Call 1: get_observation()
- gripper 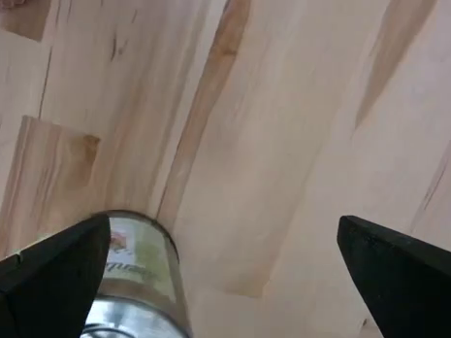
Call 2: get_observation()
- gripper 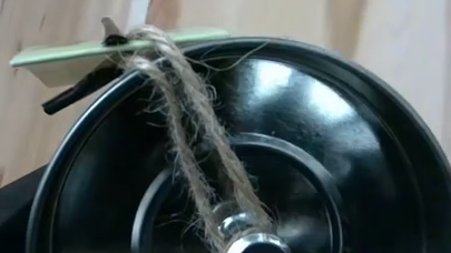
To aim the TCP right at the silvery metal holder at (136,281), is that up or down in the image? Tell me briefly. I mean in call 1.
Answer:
Down, as the camera sees it.
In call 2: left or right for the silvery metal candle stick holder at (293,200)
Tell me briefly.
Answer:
Should be right.
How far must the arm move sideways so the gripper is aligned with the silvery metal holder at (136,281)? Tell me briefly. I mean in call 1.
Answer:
Estimate: 3.4 cm to the left.
